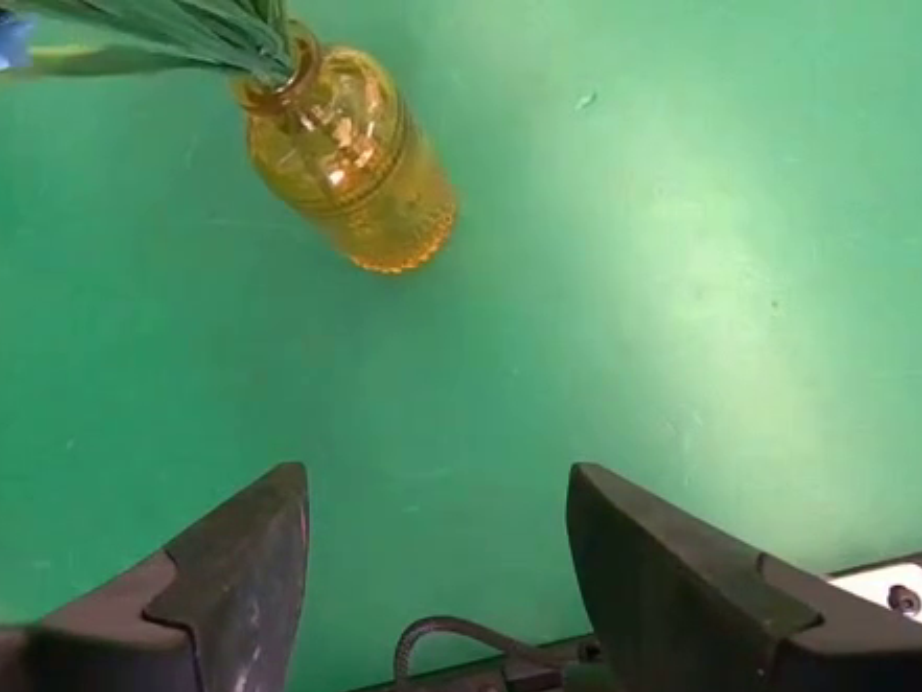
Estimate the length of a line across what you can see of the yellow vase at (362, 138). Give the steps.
Physical size ≈ 5.4 cm
Opposite edges: (297, 209), (400, 98)
Size in pixels = √((400 − 297)² + (209 − 98)²) = 151 px
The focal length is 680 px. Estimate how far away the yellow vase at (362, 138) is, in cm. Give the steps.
Distance from the camera = focal length × physical size / size in pixels = 680 × 5.4 / 151 = 24.3 cm
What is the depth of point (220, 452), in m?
0.370
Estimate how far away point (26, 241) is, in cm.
45.0
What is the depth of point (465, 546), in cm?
30.9
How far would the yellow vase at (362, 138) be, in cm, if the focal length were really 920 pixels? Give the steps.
Distance from the camera = focal length × physical size / size in pixels = 920 × 5.4 / 151 = 32.9 cm
